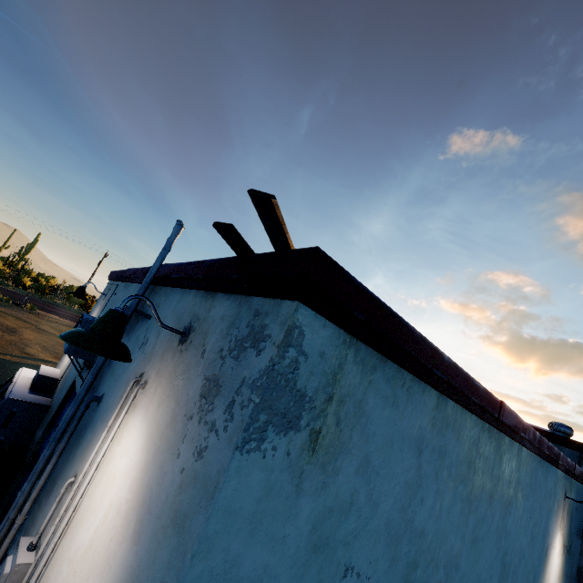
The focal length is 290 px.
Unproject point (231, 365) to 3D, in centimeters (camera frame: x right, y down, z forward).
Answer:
(-33, 41, 162)

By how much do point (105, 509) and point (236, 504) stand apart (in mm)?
1220

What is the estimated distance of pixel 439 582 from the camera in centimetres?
256

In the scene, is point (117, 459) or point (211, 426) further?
point (117, 459)

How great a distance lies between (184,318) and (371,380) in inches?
63.2

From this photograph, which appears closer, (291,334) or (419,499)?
(291,334)

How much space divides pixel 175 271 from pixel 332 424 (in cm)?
230

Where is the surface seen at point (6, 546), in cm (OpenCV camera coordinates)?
(-268, 240, 275)

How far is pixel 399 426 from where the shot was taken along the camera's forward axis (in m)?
2.07

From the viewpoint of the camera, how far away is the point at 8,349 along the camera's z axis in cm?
1288

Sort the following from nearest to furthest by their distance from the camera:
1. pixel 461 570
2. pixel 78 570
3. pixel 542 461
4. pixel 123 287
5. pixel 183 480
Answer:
pixel 183 480 < pixel 78 570 < pixel 461 570 < pixel 542 461 < pixel 123 287

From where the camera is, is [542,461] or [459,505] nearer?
[459,505]

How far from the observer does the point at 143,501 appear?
1611 mm

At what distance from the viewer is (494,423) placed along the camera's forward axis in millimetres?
3061

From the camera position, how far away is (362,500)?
6.06 ft

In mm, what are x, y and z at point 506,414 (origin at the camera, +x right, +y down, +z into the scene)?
(2354, 1349, 3186)

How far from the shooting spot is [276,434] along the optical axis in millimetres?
1417

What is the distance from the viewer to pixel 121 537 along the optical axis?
5.24ft

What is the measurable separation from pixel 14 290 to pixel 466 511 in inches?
1643

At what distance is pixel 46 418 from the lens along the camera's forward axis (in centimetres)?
504

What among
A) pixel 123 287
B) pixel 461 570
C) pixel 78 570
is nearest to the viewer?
pixel 78 570

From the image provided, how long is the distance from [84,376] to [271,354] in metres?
4.35

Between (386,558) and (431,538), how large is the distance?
0.66 metres
